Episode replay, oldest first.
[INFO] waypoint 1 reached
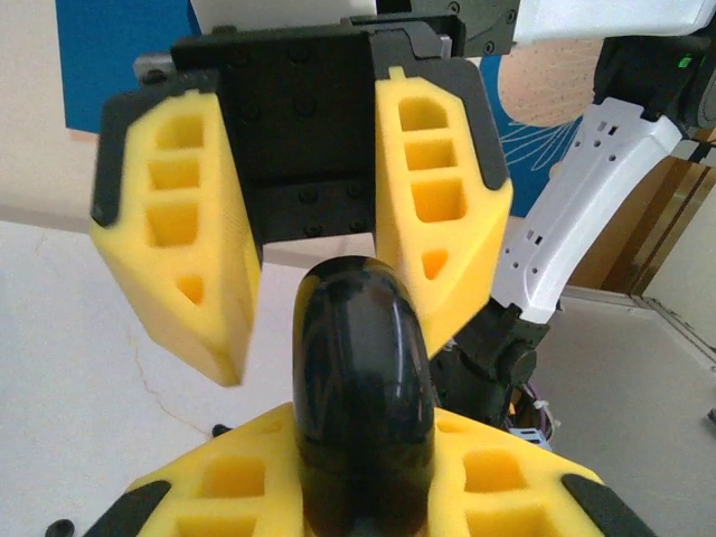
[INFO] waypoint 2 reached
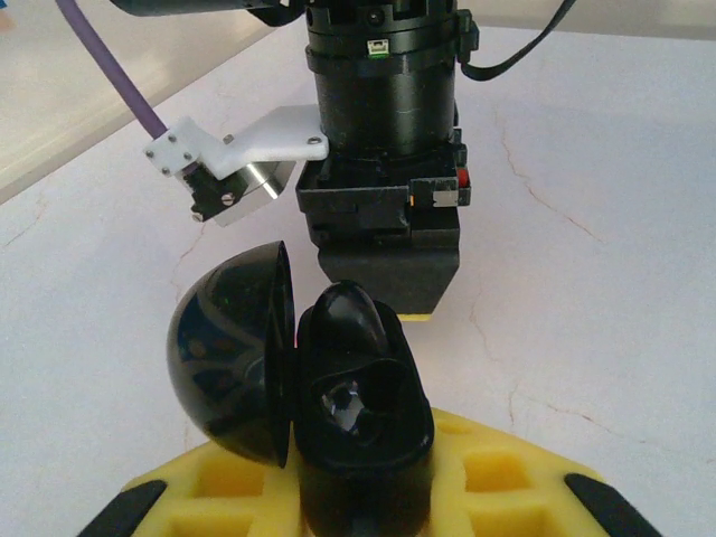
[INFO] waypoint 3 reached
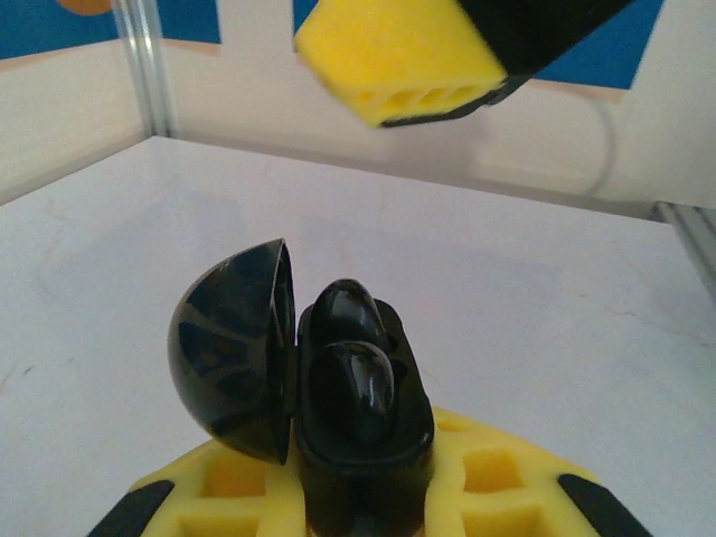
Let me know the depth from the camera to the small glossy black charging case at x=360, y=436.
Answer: 58 mm
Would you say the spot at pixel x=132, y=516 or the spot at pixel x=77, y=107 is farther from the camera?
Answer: the spot at pixel x=77, y=107
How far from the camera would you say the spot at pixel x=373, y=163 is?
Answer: 640 mm
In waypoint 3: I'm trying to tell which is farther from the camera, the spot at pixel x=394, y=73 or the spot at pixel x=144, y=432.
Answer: the spot at pixel x=144, y=432
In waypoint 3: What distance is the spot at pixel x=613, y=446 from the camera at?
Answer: 263 mm
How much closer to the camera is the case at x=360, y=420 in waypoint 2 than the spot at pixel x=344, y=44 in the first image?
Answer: 47 mm
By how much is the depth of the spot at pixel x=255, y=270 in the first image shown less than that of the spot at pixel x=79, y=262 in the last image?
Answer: 261 mm
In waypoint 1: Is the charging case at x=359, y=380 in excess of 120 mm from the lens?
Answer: no
